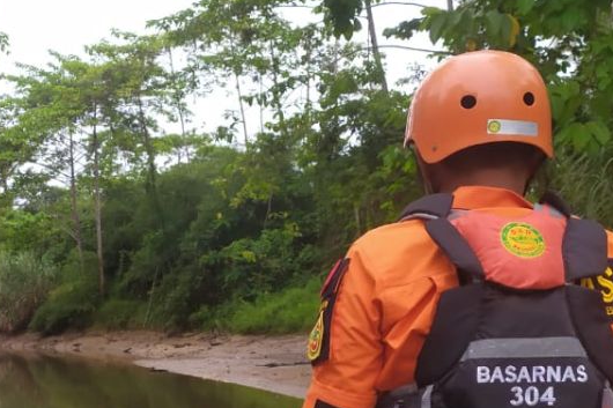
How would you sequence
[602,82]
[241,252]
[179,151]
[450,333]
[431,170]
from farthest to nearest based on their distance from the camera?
[179,151] > [241,252] > [602,82] > [431,170] > [450,333]

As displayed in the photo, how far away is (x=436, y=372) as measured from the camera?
5.04ft

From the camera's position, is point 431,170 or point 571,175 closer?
point 431,170

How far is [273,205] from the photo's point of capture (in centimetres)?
2405

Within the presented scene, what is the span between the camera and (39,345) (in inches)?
1056

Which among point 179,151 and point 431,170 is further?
point 179,151

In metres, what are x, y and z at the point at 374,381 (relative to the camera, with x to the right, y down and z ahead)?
(0.10, 0.26, 1.56)

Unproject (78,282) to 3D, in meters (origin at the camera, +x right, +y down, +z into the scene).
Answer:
(-6.09, 2.10, 27.63)

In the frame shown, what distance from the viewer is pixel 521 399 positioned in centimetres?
151

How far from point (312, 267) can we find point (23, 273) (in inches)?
398

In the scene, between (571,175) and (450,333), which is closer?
(450,333)

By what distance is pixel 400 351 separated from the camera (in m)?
1.55

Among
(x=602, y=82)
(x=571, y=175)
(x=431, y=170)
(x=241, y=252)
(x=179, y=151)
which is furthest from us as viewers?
(x=179, y=151)

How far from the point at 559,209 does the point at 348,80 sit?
3.01 metres

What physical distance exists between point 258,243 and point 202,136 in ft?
18.0

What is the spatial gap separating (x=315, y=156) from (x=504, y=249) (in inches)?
665

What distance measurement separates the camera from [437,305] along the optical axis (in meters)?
1.54

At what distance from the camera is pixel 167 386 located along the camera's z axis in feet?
50.3

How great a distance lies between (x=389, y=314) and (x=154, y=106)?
82.2 ft

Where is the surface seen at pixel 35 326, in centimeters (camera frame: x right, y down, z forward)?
(-735, 333, 2791)

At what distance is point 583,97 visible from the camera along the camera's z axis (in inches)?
150

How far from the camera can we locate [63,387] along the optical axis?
1554cm

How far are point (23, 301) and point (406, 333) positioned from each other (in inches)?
1106
